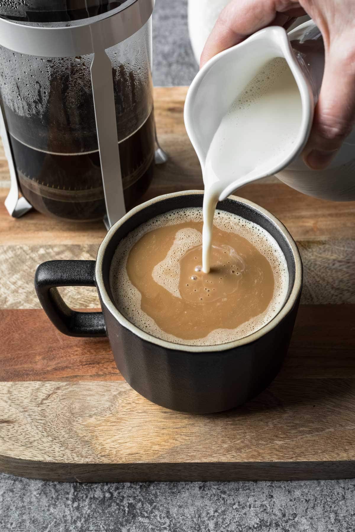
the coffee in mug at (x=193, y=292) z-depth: 44 cm.
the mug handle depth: 45 cm.
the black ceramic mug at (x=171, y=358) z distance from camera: 40 cm.
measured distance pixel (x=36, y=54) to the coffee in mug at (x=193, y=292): 14 cm.
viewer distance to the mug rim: 39 cm.
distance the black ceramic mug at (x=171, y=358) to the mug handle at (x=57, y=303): 8 cm.
